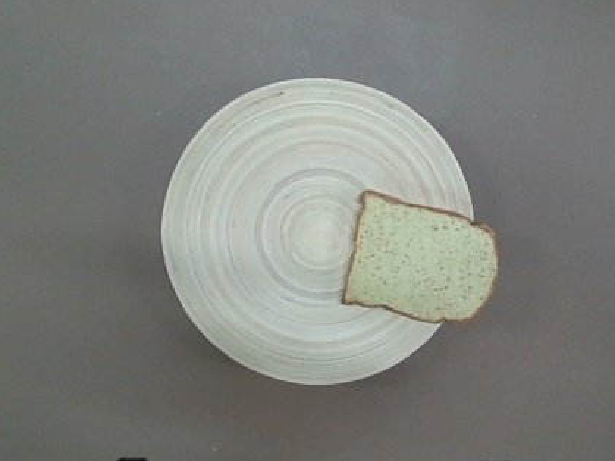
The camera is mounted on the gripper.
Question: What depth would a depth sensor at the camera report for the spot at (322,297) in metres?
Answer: 0.585 m.

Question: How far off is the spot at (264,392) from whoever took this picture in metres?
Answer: 0.614 m.

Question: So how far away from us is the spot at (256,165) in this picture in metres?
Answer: 0.560 m.

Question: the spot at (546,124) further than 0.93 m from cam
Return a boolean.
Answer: False

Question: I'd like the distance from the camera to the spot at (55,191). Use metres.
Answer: 0.584 m.

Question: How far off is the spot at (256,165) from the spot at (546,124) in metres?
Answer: 0.296 m.

